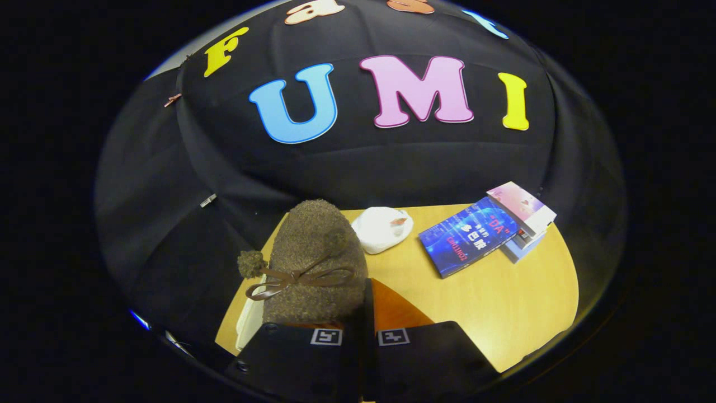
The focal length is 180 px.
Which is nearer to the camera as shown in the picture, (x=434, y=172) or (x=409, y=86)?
(x=409, y=86)

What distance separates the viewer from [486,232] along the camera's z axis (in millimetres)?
416

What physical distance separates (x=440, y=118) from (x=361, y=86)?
289 mm

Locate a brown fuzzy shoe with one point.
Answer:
(316, 257)

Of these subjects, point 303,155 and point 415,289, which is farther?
point 303,155

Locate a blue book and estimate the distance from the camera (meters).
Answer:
(467, 235), 0.443 meters

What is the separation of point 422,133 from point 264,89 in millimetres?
617

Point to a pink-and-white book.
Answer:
(523,208)

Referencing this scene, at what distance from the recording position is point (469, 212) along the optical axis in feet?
1.621

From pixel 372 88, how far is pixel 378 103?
65mm

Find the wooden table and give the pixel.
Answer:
(503, 302)

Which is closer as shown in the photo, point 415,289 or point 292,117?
point 415,289

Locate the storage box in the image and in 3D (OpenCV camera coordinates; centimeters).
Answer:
(250,322), at (-35.1, 40.3, 37.8)

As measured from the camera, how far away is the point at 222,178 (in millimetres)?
757

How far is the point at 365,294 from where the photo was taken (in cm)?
11.7

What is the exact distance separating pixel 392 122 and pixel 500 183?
56.3 cm

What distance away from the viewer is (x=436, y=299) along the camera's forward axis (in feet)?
1.239

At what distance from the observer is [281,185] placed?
0.794 m

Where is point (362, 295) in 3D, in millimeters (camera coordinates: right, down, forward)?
(-1, 69, 114)

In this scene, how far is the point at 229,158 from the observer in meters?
0.706

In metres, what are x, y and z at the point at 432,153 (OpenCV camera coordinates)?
(0.248, -0.230, 0.603)

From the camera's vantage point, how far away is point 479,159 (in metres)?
0.590
